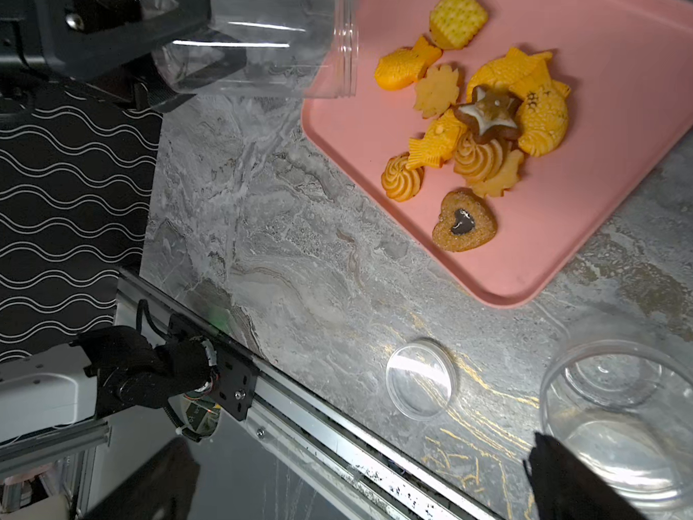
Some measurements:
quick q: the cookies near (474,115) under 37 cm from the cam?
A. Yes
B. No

A

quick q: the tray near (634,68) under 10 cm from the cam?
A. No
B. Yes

A

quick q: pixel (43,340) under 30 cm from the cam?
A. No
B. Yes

A

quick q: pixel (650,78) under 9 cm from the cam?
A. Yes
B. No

B

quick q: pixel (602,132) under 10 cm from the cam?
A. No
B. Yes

A

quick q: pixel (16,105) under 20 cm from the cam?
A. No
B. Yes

A

